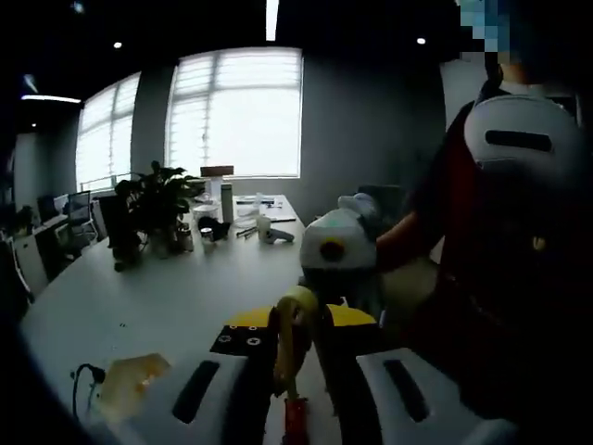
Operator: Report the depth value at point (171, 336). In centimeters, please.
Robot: 29.2 centimeters
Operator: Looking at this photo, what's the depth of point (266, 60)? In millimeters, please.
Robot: 1806 millimeters
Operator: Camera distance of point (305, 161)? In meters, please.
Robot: 2.248 meters
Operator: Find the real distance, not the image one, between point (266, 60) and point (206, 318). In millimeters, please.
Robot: 2654 millimeters
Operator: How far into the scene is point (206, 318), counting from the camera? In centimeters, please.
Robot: 37.4 centimeters
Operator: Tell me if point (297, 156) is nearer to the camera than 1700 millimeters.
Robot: no
